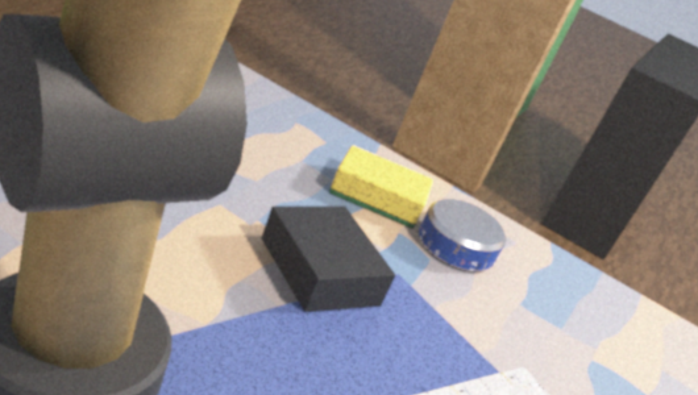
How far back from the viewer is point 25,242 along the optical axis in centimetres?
45.9

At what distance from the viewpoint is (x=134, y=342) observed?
1.714 ft

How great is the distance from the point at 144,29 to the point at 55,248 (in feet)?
0.493

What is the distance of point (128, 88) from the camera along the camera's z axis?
37.9 cm

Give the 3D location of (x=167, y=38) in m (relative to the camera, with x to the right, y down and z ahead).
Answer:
(-0.082, -0.071, 0.361)

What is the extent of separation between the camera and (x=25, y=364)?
18.77 inches

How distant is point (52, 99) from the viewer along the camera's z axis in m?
0.368

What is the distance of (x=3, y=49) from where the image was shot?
0.409 m

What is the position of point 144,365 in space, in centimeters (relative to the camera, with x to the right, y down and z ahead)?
(-13.2, 10.9, 50.9)

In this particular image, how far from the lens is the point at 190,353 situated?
0.580m

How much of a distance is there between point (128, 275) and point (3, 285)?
120mm

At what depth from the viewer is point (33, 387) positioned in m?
0.464

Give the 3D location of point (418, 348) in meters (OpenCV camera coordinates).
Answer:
(0.058, 0.127, 0.676)

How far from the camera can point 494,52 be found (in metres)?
2.202
